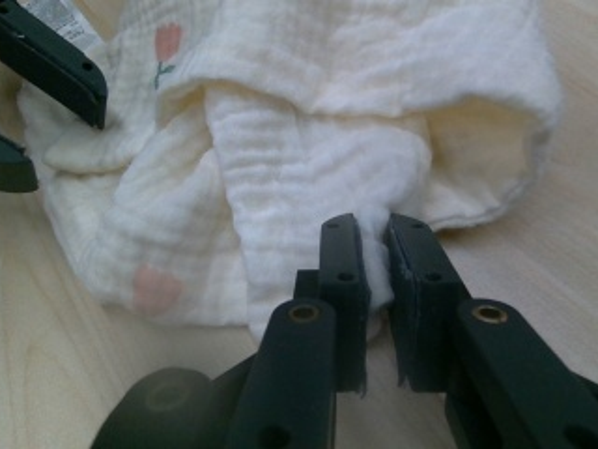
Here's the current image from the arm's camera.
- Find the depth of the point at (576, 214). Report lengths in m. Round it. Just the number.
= 0.11
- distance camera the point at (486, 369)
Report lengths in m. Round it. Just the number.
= 0.05
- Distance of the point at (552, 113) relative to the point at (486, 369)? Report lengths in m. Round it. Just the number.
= 0.06
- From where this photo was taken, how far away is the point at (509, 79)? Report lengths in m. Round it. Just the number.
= 0.09
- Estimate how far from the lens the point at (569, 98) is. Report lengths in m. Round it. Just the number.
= 0.13
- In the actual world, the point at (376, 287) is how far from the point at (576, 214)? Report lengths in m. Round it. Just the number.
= 0.07
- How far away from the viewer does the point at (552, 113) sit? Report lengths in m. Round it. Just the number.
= 0.08
